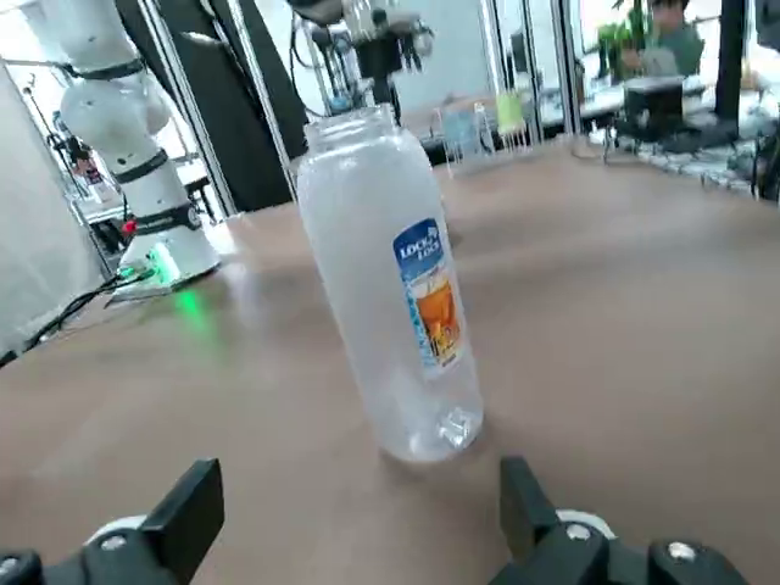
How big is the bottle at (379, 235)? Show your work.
Real span ≈ 23.7 cm
Edge pixels: (346, 113), (440, 459)
Apparent span = √((440 − 346)² + (459 − 113)²) = 359 px
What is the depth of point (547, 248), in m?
0.669
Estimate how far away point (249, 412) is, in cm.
46.1
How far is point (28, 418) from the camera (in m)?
0.569
